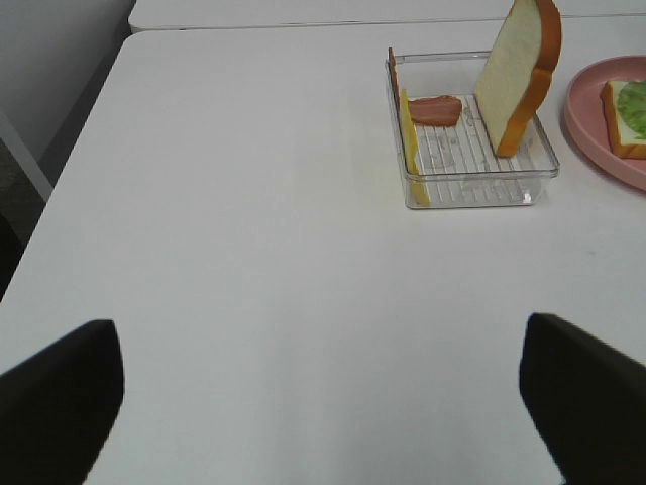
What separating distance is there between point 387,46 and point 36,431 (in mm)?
636

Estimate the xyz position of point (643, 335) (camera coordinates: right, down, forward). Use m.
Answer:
(0.244, 0.087, 0.380)

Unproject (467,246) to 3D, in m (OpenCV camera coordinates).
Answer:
(0.129, 0.023, 0.440)

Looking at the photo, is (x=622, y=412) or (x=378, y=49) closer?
(x=622, y=412)

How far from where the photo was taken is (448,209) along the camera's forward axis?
0.468 m

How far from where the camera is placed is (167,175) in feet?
1.671

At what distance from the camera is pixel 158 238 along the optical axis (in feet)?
1.493

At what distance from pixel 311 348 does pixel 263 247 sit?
108 mm

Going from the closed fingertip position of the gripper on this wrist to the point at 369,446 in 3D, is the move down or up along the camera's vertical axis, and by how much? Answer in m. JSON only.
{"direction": "down", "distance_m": 0.118}

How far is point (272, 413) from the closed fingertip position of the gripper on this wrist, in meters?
0.253

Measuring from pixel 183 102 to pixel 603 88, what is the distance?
0.477 meters

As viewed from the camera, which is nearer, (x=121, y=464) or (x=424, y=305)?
(x=121, y=464)

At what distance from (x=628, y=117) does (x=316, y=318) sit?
376 mm

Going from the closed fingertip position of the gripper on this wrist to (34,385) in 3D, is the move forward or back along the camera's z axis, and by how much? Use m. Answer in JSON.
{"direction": "back", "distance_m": 0.034}

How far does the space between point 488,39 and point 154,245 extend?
49.1 cm

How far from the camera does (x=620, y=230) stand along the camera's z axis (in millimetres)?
446

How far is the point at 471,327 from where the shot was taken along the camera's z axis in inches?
15.27

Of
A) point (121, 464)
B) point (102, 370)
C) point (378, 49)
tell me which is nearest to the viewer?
point (102, 370)

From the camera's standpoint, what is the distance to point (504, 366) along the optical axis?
1.203ft

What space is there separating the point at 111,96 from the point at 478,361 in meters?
0.500

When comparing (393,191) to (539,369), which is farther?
(393,191)

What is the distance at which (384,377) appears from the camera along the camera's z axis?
363 millimetres

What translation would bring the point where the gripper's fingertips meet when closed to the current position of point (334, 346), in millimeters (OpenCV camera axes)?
(11, 64, 260)

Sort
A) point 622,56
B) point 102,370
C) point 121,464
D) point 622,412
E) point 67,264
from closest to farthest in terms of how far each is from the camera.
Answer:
point 622,412
point 102,370
point 121,464
point 67,264
point 622,56

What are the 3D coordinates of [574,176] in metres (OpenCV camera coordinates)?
(0.249, -0.043, 0.492)

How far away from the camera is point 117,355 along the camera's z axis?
4.68 inches

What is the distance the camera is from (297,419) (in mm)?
346
